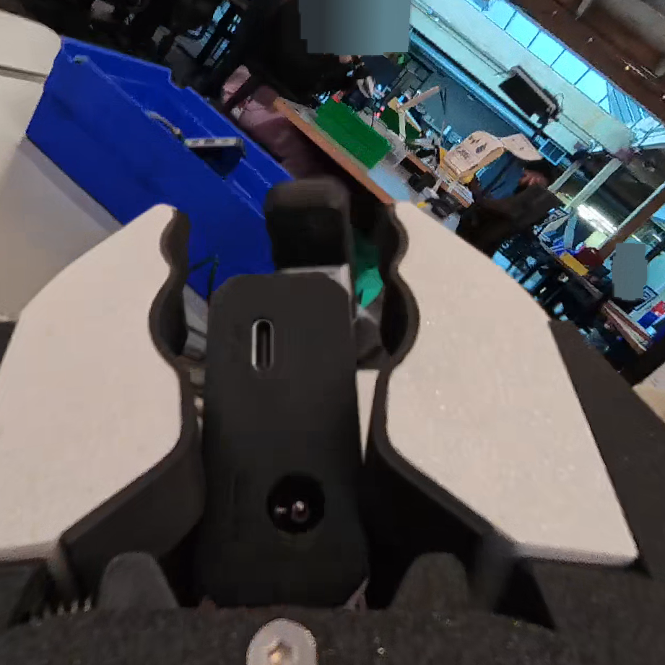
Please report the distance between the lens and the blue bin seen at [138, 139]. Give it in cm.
Close to 48.8 cm.

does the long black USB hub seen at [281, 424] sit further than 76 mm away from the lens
Yes.

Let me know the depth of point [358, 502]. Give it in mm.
Roughly 99 mm.

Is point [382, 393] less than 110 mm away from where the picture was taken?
Yes.

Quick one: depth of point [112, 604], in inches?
Estimated at 2.3 in.

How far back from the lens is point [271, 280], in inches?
4.5 in or so.

